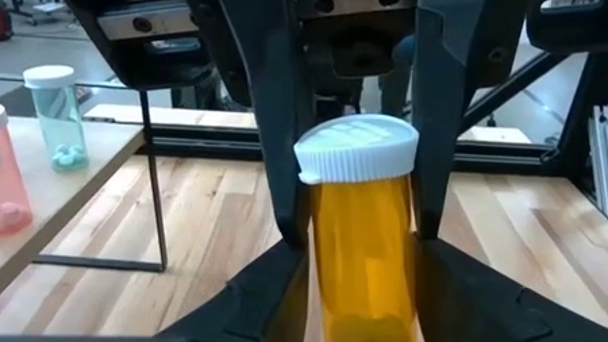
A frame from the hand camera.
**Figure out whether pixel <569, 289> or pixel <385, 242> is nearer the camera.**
Pixel <385, 242>

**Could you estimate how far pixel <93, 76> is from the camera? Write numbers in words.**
Three hundred forty-six centimetres

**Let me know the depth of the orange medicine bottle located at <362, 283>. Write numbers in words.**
Nine centimetres

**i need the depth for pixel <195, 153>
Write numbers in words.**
Sixty-three centimetres

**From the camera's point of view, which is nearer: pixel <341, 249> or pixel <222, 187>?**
Pixel <341, 249>

